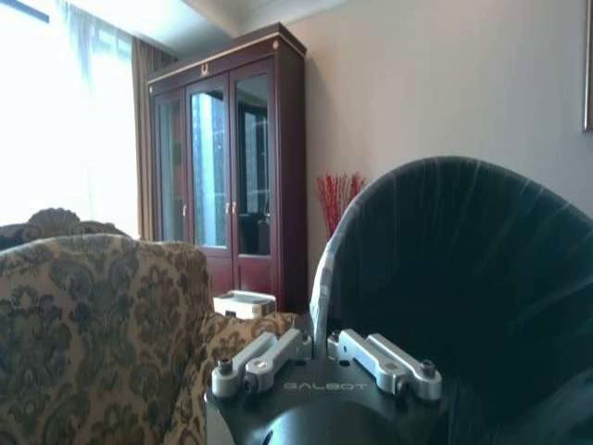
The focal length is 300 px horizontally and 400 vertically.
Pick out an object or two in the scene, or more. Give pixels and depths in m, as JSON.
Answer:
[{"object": "armchair", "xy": [93, 324], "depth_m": 0.895}]

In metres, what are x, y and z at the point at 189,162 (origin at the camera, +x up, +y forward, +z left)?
(0.414, 2.681, 0.990)

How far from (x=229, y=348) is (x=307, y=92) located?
1950 mm

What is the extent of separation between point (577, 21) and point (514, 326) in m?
2.228

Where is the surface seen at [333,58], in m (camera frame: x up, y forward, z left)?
(1.010, 2.443, -0.265)

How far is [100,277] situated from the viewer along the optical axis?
3.096 feet

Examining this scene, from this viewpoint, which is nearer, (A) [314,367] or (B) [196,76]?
(A) [314,367]

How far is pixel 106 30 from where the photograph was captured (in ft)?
9.056

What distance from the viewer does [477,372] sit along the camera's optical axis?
26.6 centimetres

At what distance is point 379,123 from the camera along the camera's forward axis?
227.5 centimetres

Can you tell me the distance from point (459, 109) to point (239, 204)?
5.488ft

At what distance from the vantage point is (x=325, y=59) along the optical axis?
247.5 centimetres

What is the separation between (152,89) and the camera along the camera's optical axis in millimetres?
2892

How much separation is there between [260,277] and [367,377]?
2.214 metres

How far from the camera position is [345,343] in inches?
6.09

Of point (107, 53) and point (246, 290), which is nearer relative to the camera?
point (246, 290)

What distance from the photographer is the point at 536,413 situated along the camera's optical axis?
0.752ft

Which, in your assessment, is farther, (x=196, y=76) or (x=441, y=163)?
(x=196, y=76)
